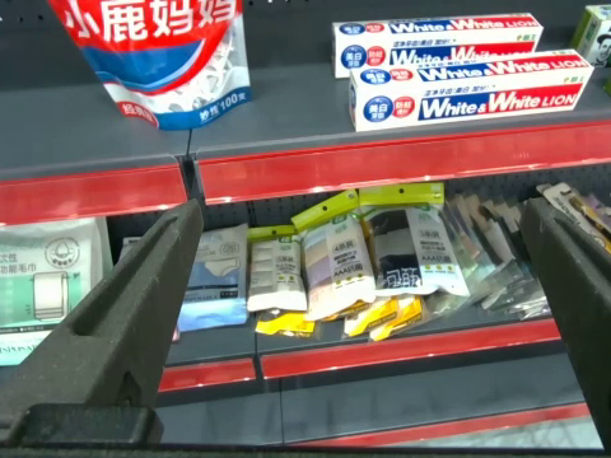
camera-to-surface at (483, 271) distance - 0.67 m.
the surface at (229, 177) distance from lens - 0.36 m.
more remote of the surface at (209, 60) and the surface at (61, 38) - The surface at (61, 38).
